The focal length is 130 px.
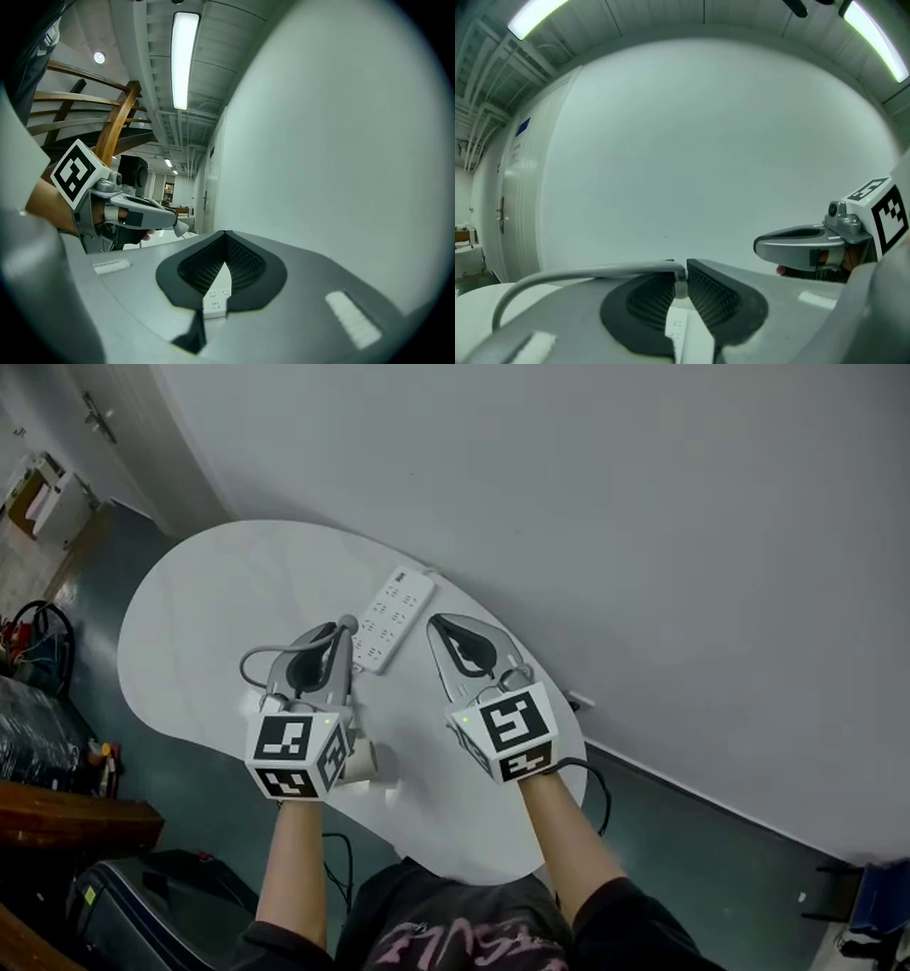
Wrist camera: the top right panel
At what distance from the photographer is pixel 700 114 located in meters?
0.455

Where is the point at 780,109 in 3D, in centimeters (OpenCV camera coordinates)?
(41.5, -31.6, 44.3)

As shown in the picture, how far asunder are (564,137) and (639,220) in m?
0.587

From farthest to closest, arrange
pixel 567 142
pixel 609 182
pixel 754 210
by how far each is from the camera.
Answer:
pixel 567 142
pixel 609 182
pixel 754 210

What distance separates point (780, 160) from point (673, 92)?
1.620 feet

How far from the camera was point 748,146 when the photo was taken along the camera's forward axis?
1.373ft

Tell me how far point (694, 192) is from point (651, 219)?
162mm

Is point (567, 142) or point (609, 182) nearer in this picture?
point (609, 182)

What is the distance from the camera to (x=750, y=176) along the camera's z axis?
0.398 m

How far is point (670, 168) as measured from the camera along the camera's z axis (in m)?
0.422

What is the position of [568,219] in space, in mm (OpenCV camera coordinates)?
(-480, 147, 414)

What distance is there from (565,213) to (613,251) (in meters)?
0.281

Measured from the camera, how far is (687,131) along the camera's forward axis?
1.455ft

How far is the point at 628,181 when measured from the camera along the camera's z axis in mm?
424

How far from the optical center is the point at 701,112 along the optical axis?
455 millimetres

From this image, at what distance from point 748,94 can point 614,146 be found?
58.3 centimetres

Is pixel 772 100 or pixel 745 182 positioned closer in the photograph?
pixel 745 182

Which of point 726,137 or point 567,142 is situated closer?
point 726,137

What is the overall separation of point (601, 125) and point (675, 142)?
34.6 centimetres

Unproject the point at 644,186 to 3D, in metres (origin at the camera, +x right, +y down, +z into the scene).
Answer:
(-0.129, 0.013, 0.417)

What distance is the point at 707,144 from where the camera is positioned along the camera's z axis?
429 mm

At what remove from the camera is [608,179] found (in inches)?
16.99

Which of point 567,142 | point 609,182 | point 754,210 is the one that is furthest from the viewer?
point 567,142
